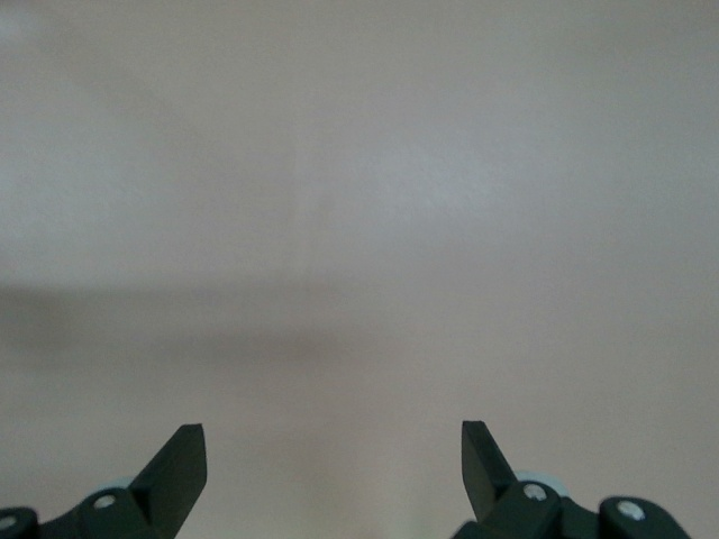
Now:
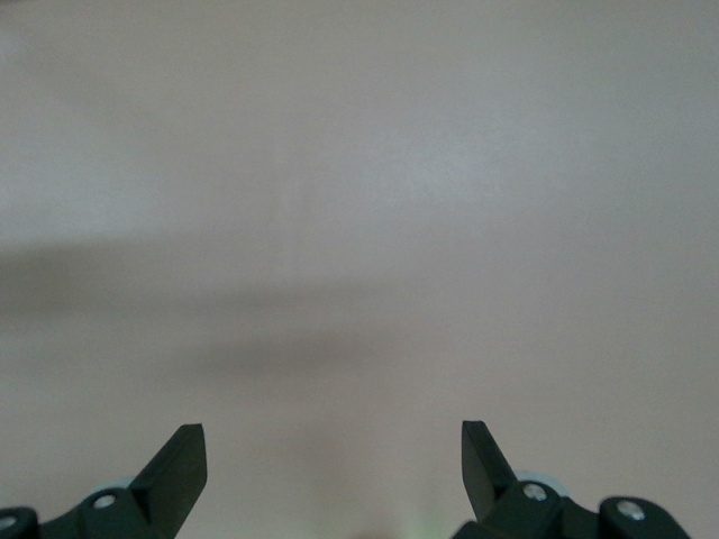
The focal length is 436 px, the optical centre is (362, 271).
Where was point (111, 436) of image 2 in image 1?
[101, 434]
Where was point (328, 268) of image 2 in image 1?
[339, 281]
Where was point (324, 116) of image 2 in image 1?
[348, 127]
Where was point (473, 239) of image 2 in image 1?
[486, 263]
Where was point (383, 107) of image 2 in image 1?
[408, 124]
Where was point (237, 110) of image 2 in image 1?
[261, 114]
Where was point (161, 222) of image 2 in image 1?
[172, 220]
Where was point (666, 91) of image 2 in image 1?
[686, 134]
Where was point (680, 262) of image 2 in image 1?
[685, 302]
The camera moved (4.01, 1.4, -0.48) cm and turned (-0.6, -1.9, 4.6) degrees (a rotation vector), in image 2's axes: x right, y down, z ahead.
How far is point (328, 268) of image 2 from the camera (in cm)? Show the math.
In image 1: (339, 281)
Lens distortion: small
Without the rotation = (339, 281) rotated by (0.6, 1.9, -4.6) degrees = (354, 278)
Parallax in x = 354 − 328 = 26 px
Pixels from centre = 354 − 362 = -8 px
Depth = (focal length × move right − pixels from centre × move ahead) / parallax = (436 × 4.01 − (-8) × (-0.48)) / 26 = (1748.36 − 3.84) / 26 = 1744.52 / 26 = 67.1 cm
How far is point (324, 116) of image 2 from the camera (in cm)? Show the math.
In image 1: (348, 127)
Lens distortion: small
Without the rotation = (348, 127) rotated by (0.6, 1.9, -4.6) degrees = (351, 123)
Parallax in x = 351 − 324 = 27 px
Pixels from centre = 351 − 362 = -11 px
Depth = (focal length × move right − pixels from centre × move ahead) / parallax = (436 × 4.01 − (-11) × (-0.48)) / 27 = (1748.36 − 5.28) / 27 = 1743.08 / 27 = 64.6 cm
